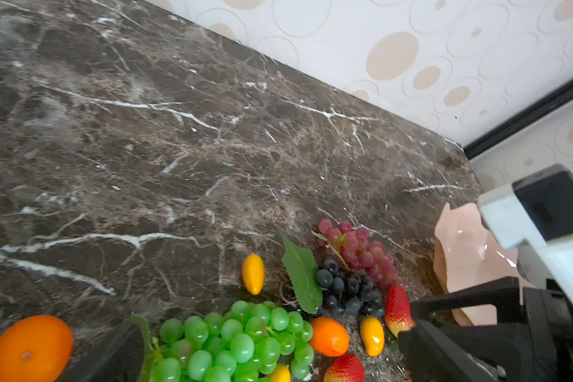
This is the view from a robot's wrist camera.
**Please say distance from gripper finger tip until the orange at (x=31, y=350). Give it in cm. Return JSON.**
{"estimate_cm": 18.5}

